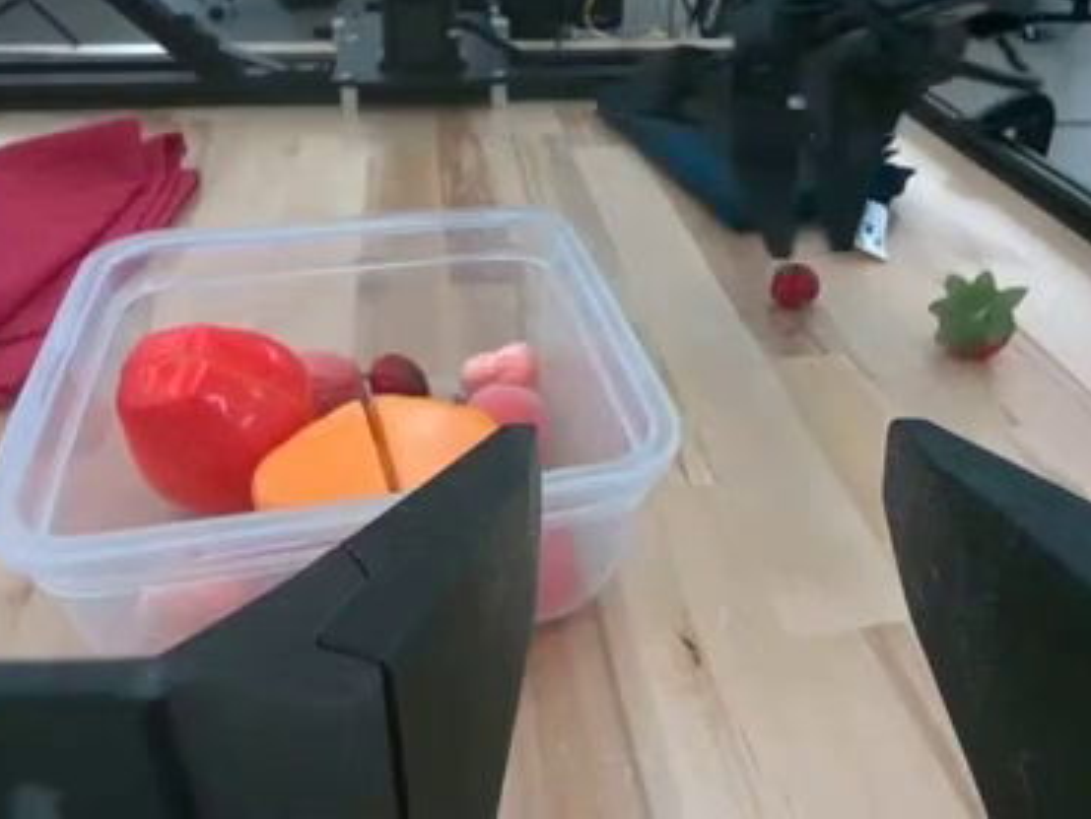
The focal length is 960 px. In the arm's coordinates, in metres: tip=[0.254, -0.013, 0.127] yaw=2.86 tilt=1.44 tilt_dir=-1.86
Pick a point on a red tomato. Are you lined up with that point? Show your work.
Red tomato: pixel (217, 388)
Where the gripper would land, going straight down: below the image
Offset right in the image ≈ -0.126 m
Offset up in the image ≈ 0.153 m
Image right, in the arm's axes = (cos(yaw), sin(yaw)) = (cos(2.86), sin(2.86)) = (-0.961, 0.278)
Image up, in the arm's axes = (-sin(yaw), cos(yaw)) = (-0.278, -0.961)
Move = offset right × image right + offset up × image up = -0.126 × (-0.961, 0.278) + 0.153 × (-0.278, -0.961) = (0.079, -0.182) m
Target = tip + move = (0.254, -0.013) + (0.079, -0.182) = (0.333, -0.195) m
Length of the move = √(0.079² + (-0.182)²) = 0.198 m
Lined up (within 0.02 m)? 0.198 ≥ 0.02, so no
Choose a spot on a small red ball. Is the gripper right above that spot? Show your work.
Small red ball: pixel (793, 282)
Where the gripper would land, going straight down: below the image
Offset right in the image ≈ 0.080 m
Offset up in the image ≈ 0.316 m
Image right, in the arm's axes = (cos(yaw), sin(yaw)) = (cos(2.86), sin(2.86)) = (-0.961, 0.278)
Image up, in the arm's axes = (-sin(yaw), cos(yaw)) = (-0.278, -0.961)
Move = offset right × image right + offset up × image up = 0.080 × (-0.961, 0.278) + 0.316 × (-0.278, -0.961) = (-0.165, -0.281) m
Target = tip + move = (0.254, -0.013) + (-0.165, -0.281) = (0.089, -0.294) m
Length of the move = √((-0.165)² + (-0.281)²) = 0.326 m
Lined up (within 0.02 m)? 0.326 ≥ 0.02, so no
